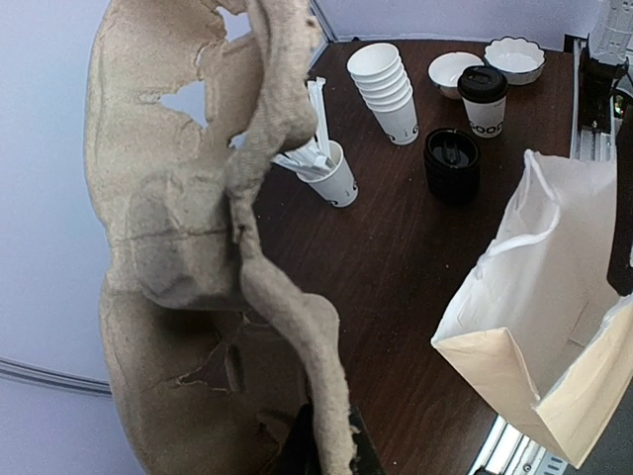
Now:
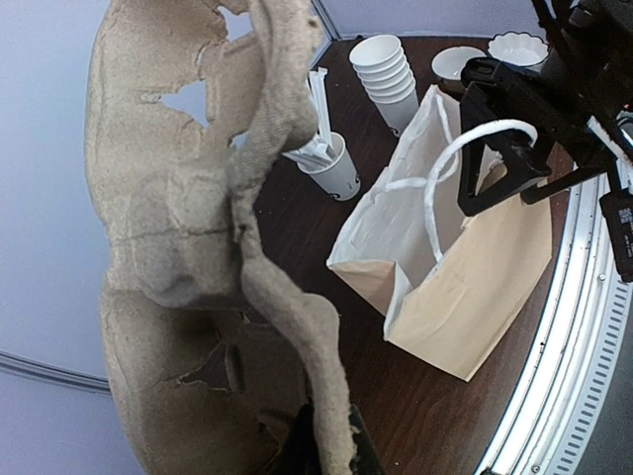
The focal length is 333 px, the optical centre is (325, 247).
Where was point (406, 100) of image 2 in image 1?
[403, 109]
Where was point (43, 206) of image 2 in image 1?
[44, 215]
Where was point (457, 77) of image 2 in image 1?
[453, 84]
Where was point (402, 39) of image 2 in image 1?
[399, 44]
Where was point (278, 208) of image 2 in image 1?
[277, 213]
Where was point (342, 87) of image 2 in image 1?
[339, 91]
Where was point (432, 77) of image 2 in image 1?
[429, 83]
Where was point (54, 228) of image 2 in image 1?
[57, 236]
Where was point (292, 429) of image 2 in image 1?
on the gripper
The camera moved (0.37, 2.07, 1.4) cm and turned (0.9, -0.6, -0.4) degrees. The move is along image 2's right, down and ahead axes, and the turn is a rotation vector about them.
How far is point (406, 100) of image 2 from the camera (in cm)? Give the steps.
In image 1: (403, 109)
Lens distortion: too large to triangulate
Estimated depth: about 52.4 cm
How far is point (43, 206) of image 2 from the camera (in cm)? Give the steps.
In image 1: (44, 215)
Lens distortion: too large to triangulate
Estimated depth: about 46.9 cm
